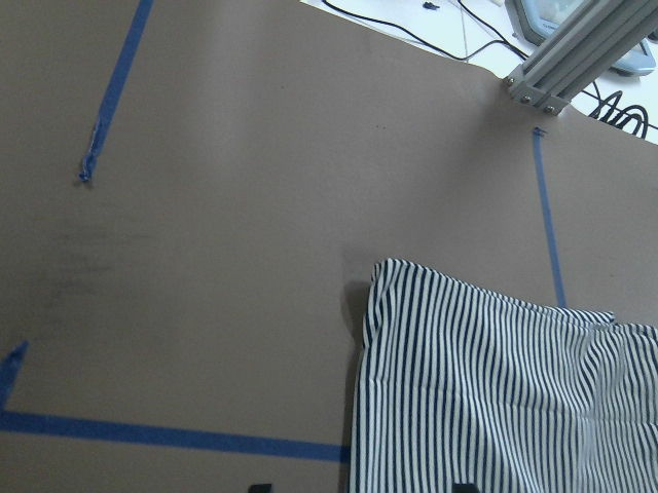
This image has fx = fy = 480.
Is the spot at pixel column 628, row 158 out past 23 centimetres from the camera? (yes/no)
yes
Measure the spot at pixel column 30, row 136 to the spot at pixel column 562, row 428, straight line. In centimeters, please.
approximately 43.4 centimetres
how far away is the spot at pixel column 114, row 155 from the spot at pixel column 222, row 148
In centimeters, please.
approximately 7.5 centimetres
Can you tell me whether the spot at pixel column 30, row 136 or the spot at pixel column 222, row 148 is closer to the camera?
the spot at pixel column 30, row 136
